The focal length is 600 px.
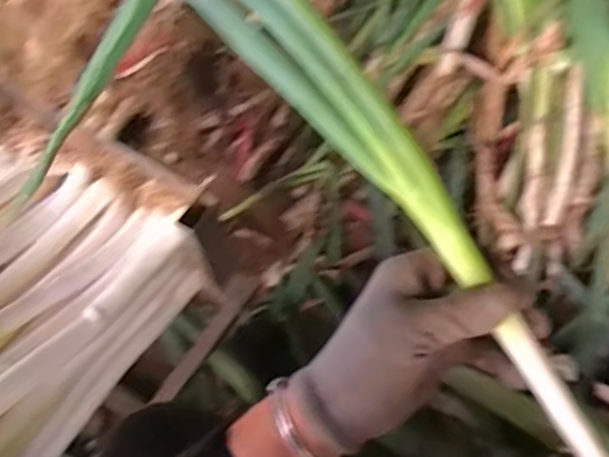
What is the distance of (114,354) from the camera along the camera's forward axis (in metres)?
0.654

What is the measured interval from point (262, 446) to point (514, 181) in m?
0.521

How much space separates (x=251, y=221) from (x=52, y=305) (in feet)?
1.178

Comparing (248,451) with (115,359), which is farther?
(115,359)

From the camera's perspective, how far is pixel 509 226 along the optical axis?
0.718 metres

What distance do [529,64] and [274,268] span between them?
425 mm

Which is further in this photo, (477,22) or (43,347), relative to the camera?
(477,22)

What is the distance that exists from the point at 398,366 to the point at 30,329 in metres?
0.404

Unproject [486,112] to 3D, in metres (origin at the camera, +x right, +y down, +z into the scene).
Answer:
(0.243, -0.154, 0.769)

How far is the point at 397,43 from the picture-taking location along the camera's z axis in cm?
83.0

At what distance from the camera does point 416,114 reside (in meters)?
0.764

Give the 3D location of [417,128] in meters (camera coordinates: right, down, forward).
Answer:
(0.150, -0.129, 0.768)

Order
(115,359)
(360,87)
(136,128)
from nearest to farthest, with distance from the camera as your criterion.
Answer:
1. (360,87)
2. (115,359)
3. (136,128)

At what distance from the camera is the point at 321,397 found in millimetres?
321

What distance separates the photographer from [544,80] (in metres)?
0.698

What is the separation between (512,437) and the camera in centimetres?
61.3

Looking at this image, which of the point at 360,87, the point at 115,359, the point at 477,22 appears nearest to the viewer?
the point at 360,87

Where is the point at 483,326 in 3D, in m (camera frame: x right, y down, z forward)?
(0.094, 0.051, 0.303)

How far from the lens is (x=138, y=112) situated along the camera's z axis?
3.174ft

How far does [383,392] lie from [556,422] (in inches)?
3.87

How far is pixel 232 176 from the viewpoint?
95.2 cm

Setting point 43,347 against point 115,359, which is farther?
point 115,359

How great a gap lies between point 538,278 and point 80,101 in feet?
1.800
